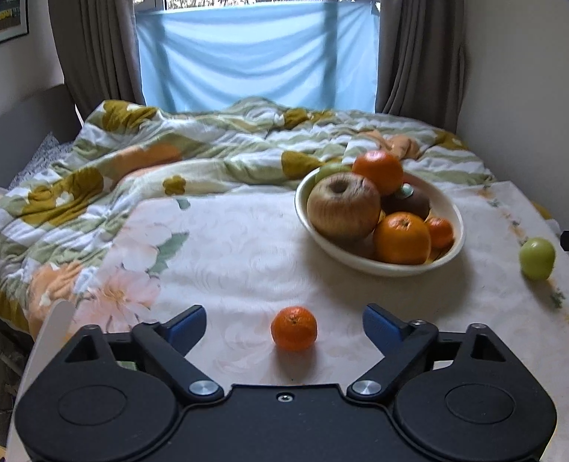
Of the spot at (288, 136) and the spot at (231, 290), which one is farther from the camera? The spot at (288, 136)
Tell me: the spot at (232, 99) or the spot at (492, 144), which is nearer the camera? The spot at (492, 144)
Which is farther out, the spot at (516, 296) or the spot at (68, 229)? The spot at (68, 229)
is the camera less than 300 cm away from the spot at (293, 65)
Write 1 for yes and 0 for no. 1
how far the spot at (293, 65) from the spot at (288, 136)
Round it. About 60 cm
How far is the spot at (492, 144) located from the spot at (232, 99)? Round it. About 133 cm
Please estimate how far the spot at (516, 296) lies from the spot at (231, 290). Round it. About 31 cm
